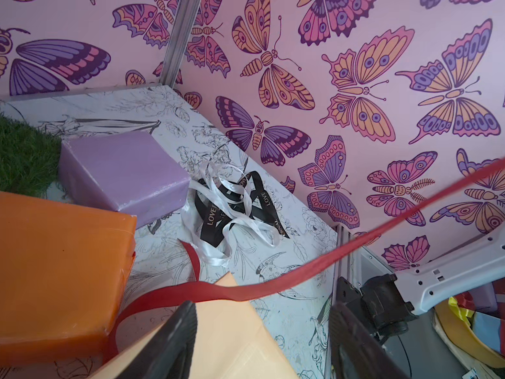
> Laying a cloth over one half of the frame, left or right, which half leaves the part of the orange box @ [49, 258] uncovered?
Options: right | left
right
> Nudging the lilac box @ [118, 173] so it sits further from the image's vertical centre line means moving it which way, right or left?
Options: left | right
left
